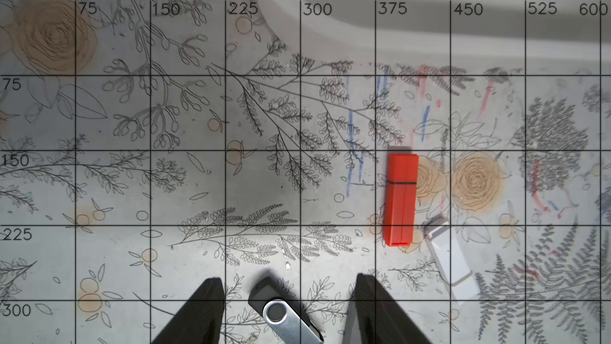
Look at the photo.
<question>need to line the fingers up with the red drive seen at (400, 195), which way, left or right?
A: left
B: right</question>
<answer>B</answer>
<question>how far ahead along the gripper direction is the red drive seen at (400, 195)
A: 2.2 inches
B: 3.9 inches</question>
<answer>A</answer>
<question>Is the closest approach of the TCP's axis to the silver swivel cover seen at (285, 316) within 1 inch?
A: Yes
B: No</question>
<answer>B</answer>
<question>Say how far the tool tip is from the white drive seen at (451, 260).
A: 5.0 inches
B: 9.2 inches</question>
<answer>A</answer>
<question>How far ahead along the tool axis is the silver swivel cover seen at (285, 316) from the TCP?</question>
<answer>0.8 inches.</answer>
